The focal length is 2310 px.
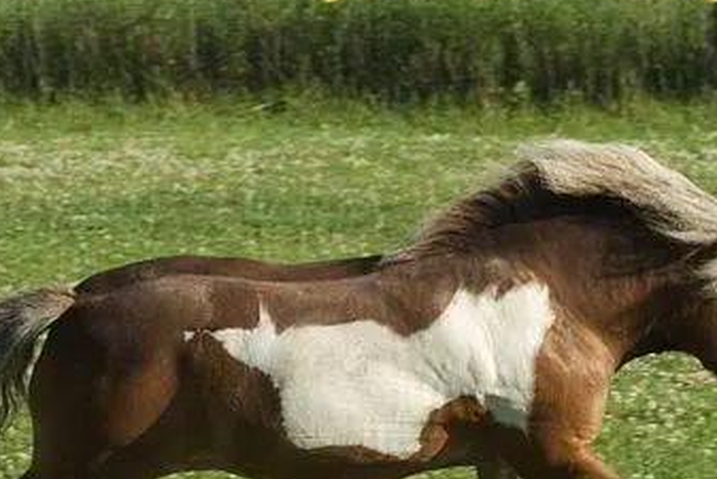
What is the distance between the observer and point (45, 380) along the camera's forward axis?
7.89 metres

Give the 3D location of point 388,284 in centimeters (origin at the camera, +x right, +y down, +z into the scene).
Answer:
(10, 16, 807)

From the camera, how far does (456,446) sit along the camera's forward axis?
8.02m

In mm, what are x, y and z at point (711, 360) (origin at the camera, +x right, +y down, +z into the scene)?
(1289, 443, 8414)

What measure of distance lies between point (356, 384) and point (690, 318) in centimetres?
131

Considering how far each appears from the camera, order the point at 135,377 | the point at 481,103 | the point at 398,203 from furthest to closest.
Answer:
1. the point at 481,103
2. the point at 398,203
3. the point at 135,377

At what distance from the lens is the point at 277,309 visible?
792 centimetres

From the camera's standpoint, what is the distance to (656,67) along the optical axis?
23.2 m

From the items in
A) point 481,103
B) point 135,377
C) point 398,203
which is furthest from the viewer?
point 481,103

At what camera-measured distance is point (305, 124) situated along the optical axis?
23.0 metres

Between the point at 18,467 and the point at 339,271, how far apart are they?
3.05 m

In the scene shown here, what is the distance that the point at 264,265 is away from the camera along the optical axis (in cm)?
838

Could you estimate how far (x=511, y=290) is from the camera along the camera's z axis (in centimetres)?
804

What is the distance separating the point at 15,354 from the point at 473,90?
15.5 m

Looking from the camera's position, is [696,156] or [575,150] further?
[696,156]

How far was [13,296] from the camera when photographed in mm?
7958

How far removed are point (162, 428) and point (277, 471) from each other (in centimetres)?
44

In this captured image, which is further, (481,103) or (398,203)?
(481,103)

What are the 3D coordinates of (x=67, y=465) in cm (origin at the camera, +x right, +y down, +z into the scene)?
(-100, 77, 786)

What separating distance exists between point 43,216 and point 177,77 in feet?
21.1

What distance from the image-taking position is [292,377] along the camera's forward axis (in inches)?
308

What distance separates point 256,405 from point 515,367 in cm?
90
